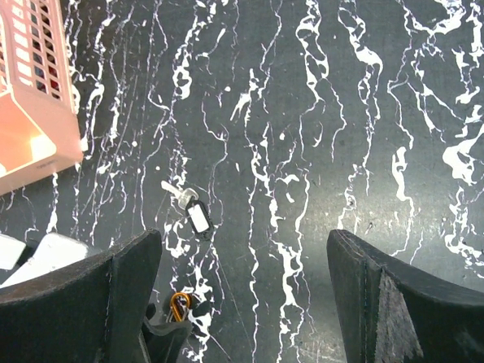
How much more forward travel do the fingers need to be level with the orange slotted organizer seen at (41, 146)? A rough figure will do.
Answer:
roughly 26cm
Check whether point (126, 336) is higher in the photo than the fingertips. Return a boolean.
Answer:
false
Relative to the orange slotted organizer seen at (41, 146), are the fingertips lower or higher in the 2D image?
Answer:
lower
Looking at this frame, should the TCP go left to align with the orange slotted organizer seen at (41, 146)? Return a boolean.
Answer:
true
